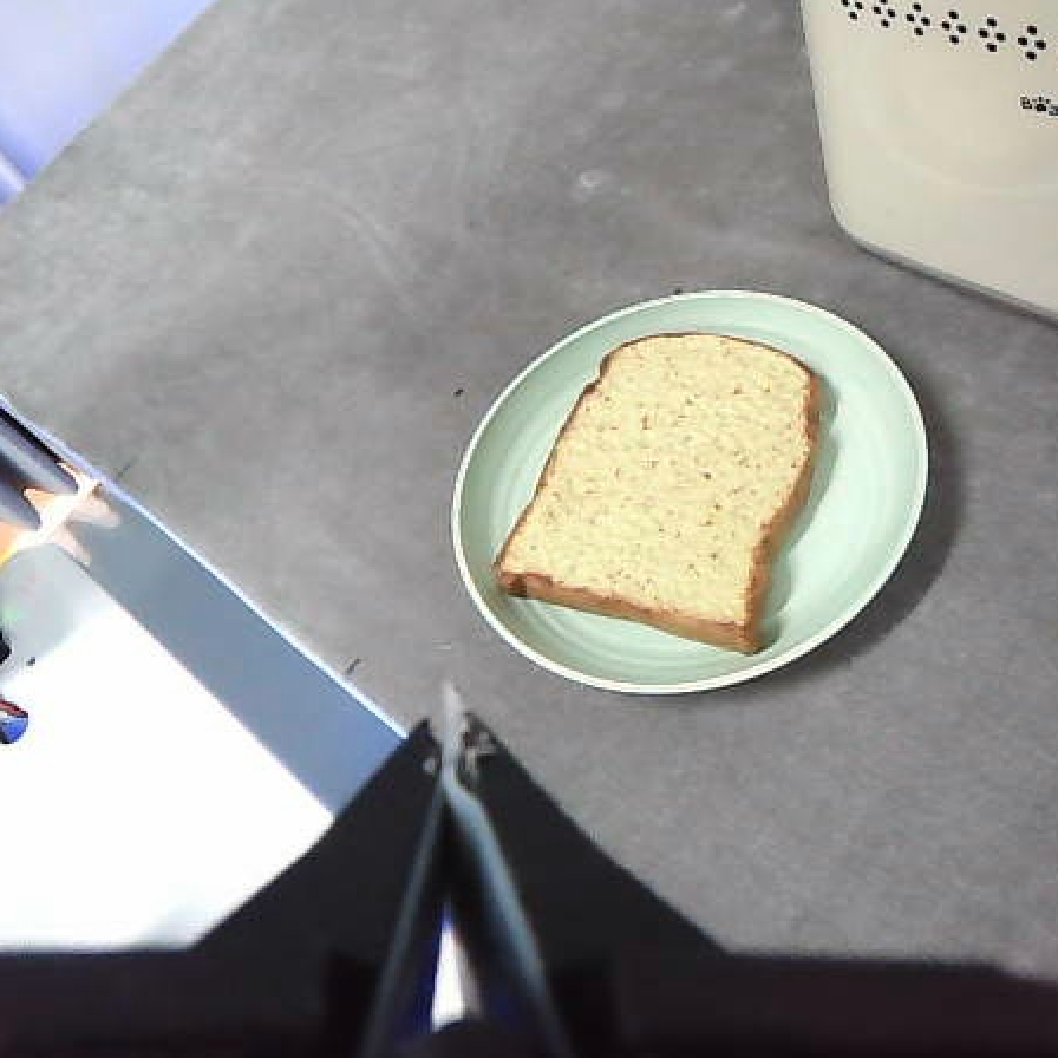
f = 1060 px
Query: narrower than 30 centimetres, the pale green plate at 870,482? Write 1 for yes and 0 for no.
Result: 1
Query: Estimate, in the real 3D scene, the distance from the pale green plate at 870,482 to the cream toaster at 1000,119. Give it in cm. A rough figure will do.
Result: The distance is about 14 centimetres.
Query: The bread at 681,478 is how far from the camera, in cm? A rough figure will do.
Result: I'd estimate 45 centimetres.
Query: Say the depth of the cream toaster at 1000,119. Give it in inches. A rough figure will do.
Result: Close to 14 inches.
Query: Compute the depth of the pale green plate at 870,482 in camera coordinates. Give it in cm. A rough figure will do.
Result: 43 centimetres, roughly.
